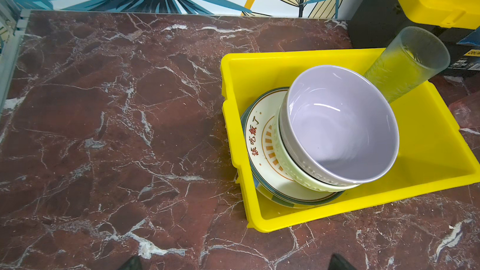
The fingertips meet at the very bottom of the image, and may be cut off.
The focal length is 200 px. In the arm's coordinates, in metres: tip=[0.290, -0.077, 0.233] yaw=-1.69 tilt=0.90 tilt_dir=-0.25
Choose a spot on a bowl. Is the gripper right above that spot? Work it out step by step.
Bowl: at (336, 117)
Where the gripper would land: (208, 252)
Gap right in the image ≈ 0.186 m
Gap up in the image ≈ 0.178 m
Image right, in the arm's axes = (cos(yaw), sin(yaw)) = (cos(-1.69), sin(-1.69)) = (-0.119, -0.993)
Image up, in the arm's axes = (-sin(yaw), cos(yaw)) = (0.993, -0.119)
Move = gap right · image right + gap up · image up = 0.186 · (-0.119, -0.993) + 0.178 · (0.993, -0.119) = (0.155, -0.206) m
New position = tip + move = (0.290, -0.077) + (0.155, -0.206) = (0.445, -0.283) m
Length of the move = √(0.155² + (-0.206)²) = 0.258 m
Lined up (within 0.02 m)? 0.258 ≥ 0.02, so no
